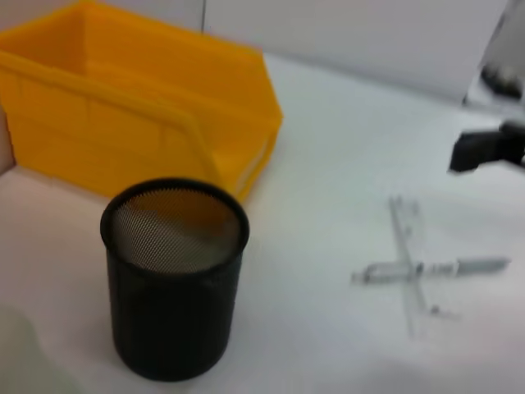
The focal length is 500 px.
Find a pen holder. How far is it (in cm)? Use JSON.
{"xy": [174, 321], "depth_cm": 28.0}
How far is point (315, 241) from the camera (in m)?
0.441
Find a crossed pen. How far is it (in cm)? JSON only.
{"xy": [444, 268], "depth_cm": 42.4}
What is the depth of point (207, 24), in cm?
77.0
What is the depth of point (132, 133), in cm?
38.2
